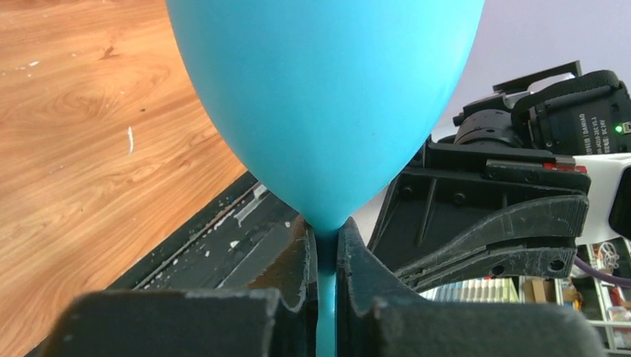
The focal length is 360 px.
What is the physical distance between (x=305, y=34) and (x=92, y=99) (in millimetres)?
393

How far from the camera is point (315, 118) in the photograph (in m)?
0.07

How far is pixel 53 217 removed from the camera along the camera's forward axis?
13.05 inches

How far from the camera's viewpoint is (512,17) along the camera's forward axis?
2.136 ft

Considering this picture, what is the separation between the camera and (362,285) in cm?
7.8

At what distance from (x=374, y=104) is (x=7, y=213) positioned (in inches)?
14.20

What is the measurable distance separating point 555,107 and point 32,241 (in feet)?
1.42

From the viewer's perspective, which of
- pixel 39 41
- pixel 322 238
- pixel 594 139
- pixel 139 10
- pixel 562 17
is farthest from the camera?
pixel 562 17

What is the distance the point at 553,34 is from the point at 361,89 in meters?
0.76

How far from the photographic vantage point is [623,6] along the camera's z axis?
57.8 centimetres

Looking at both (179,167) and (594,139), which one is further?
(179,167)

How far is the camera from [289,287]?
77 mm

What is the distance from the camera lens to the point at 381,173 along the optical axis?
88 mm

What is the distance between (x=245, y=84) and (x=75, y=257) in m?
0.35

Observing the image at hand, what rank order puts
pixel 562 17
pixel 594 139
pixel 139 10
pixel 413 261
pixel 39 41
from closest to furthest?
pixel 413 261 < pixel 594 139 < pixel 39 41 < pixel 139 10 < pixel 562 17

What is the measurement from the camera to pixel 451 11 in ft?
0.22

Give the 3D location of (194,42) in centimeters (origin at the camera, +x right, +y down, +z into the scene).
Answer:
(-2.6, -2.9, 7.7)

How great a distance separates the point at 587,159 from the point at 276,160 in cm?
18.0

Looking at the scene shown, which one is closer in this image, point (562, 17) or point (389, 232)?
point (389, 232)

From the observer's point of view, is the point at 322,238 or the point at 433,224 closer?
the point at 322,238

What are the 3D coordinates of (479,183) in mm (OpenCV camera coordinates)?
(88, 2, 188)

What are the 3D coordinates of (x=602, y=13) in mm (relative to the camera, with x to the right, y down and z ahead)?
(501, -288, 593)

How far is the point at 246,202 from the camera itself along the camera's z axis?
51.7 centimetres
